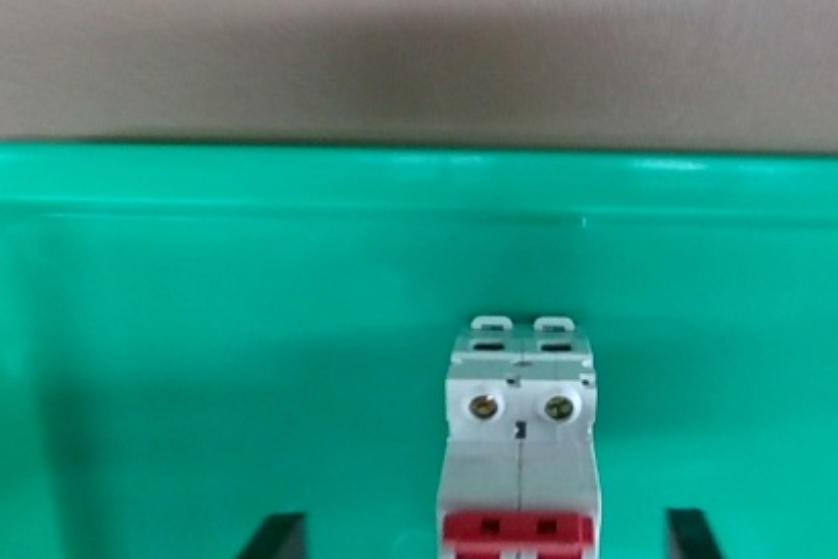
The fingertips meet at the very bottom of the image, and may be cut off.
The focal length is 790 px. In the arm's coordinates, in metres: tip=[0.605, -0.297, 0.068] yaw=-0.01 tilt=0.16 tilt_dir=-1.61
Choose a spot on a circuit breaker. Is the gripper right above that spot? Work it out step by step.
Circuit breaker: at (520, 482)
Where the gripper would land: (486, 526)
Gap right in the picture ~ 0.008 m
Gap up in the picture ~ 0.005 m
Picture right, in the arm's axes = (cos(yaw), sin(yaw)) = (cos(-0.01), sin(-0.01)) = (1.000, -0.010)
Picture up, in the arm's axes = (-sin(yaw), cos(yaw)) = (0.010, 1.000)
Move = gap right * picture right + gap up * picture up = 0.008 * (1.000, -0.010) + 0.005 * (0.010, 1.000) = (0.008, 0.005) m
Goal = tip + move = (0.605, -0.297) + (0.008, 0.005) = (0.613, -0.292) m
Distance to move = sqrt(0.008**2 + 0.005**2) = 0.009 m
Lined up (within 0.02 m)? 0.009 < 0.02, so yes
